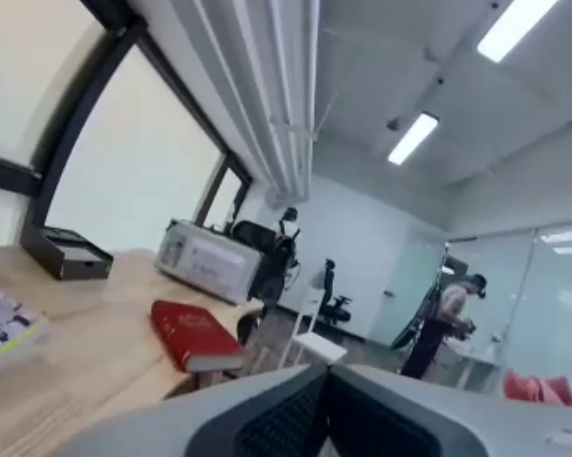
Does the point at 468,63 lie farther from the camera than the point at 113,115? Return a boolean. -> True
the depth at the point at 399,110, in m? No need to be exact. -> Roughly 3.1 m from the viewpoint.
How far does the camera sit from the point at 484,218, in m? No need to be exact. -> Looks like 3.3 m.
